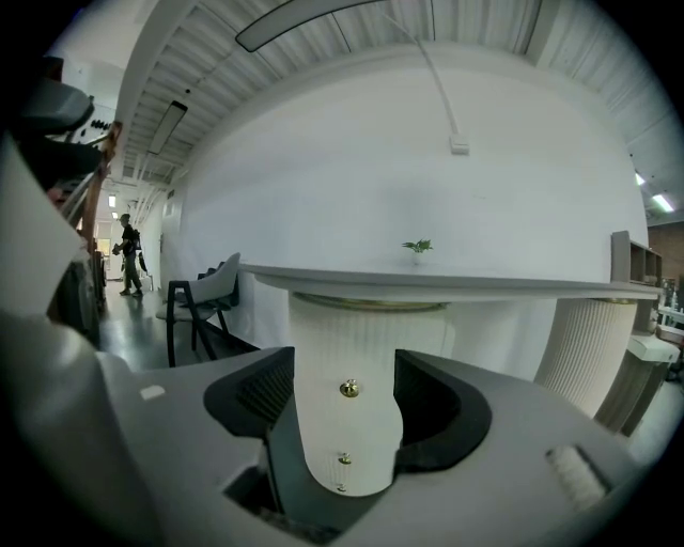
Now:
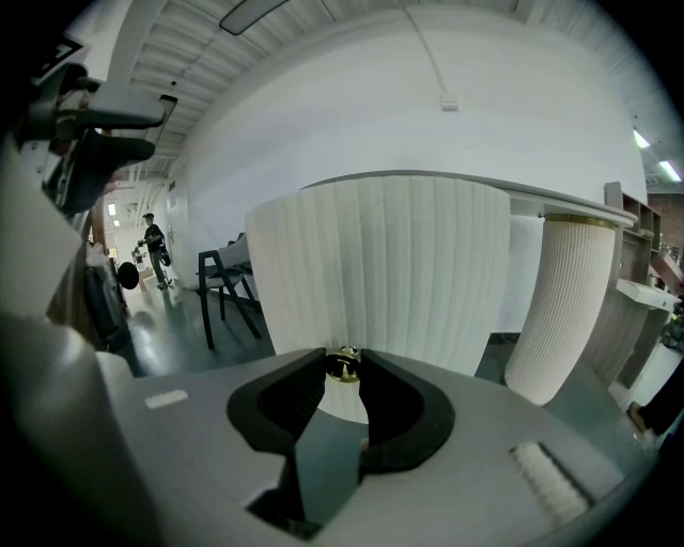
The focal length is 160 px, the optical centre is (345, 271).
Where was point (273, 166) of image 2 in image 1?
[264, 195]
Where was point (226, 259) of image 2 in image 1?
[198, 293]
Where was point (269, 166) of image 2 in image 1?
[261, 195]
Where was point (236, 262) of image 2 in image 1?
[210, 297]
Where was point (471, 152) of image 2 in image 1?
[481, 203]
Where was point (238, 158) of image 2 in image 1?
[234, 181]
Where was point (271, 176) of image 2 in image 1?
[262, 207]
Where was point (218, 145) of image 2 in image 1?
[218, 163]
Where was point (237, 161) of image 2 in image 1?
[232, 184]
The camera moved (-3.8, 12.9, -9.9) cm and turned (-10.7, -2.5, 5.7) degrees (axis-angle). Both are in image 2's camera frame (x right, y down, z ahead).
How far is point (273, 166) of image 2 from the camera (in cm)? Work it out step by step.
Same point in image 1: (264, 195)
Lens distortion: too large to triangulate
Estimated depth: about 95.3 cm
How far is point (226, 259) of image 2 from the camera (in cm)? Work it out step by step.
Same point in image 1: (198, 293)
Lens distortion: too large to triangulate
Estimated depth: about 78.2 cm
